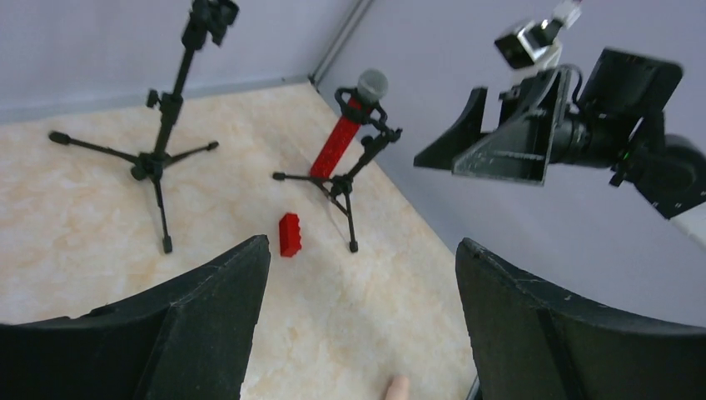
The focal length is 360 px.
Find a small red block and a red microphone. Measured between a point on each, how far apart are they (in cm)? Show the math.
Small red block: pixel (290, 232), depth ~ 55.8 cm
Red microphone: pixel (371, 89), depth ~ 57.0 cm
Gap across the image ~ 25.9 cm
Depth gap = 57.0 - 55.8 = 1.2 cm
Distance = sqrt(gap across the image**2 + depth gap**2) = sqrt(25.9**2 + 1.2**2) = 25.9 cm
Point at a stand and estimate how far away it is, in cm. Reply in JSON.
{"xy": [211, 17], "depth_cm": 34.5}
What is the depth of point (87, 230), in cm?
42.9
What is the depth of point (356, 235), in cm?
67.9
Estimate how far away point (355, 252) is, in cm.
65.3
